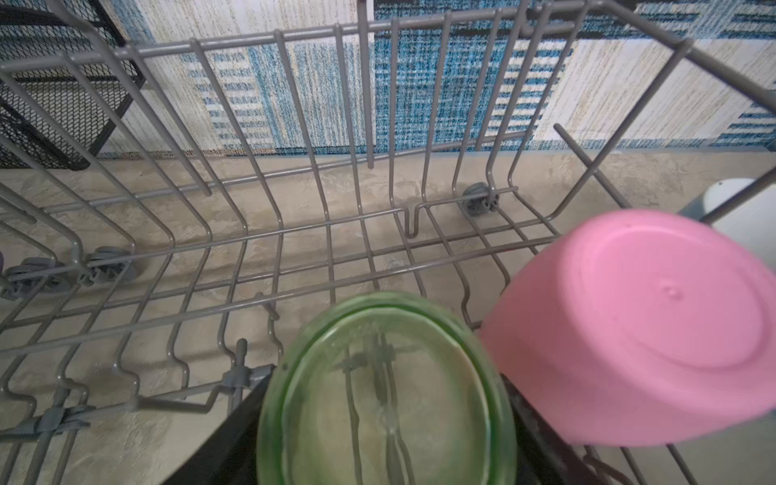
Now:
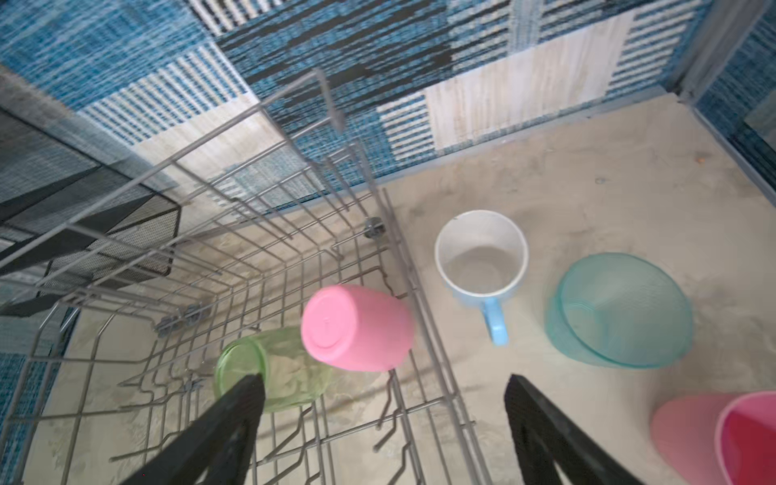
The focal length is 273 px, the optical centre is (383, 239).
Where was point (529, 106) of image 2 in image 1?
[651, 121]
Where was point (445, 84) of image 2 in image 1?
[603, 45]
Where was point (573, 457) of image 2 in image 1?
on the gripper
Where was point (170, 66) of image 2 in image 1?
out of view
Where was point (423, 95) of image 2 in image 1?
[572, 49]
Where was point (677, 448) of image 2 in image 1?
out of view
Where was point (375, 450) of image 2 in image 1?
out of view
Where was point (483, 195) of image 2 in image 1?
[612, 199]
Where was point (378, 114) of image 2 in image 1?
[508, 53]
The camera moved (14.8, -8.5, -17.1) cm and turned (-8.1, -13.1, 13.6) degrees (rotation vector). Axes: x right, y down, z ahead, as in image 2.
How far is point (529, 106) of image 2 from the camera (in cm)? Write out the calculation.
Match in image 1: (651, 121)
Lens distortion: small, but non-square pixels can throw off triangulation
Estimated depth ≈ 41.3 cm
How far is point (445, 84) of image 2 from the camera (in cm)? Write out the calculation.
Match in image 1: (603, 45)
Lens distortion: small, but non-square pixels can throw off triangulation
Estimated depth ≈ 37.1 cm
